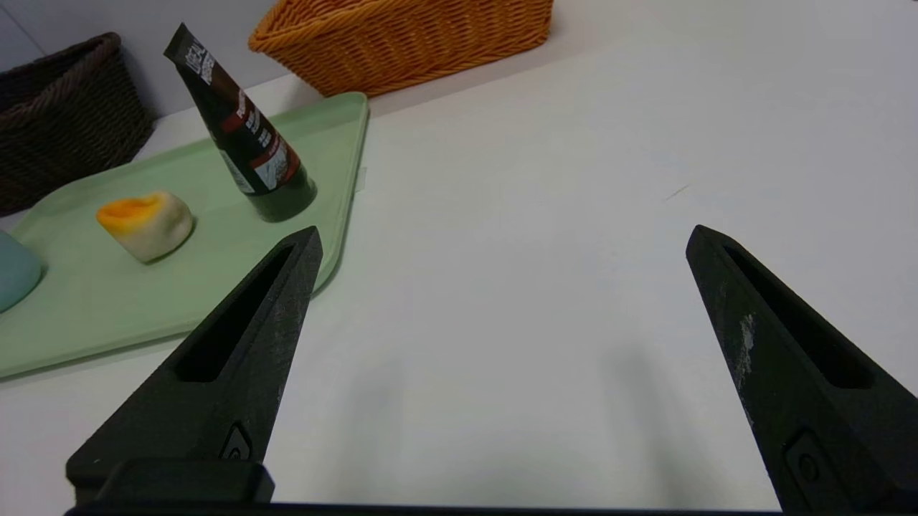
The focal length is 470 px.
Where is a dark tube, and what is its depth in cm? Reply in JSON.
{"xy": [275, 185], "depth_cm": 31.8}
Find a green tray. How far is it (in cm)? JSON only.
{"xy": [106, 303], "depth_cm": 32.8}
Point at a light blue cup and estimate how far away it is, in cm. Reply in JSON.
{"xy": [20, 266], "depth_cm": 36.8}
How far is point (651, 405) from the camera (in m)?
0.17
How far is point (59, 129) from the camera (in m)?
0.45
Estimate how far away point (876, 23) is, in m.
0.30
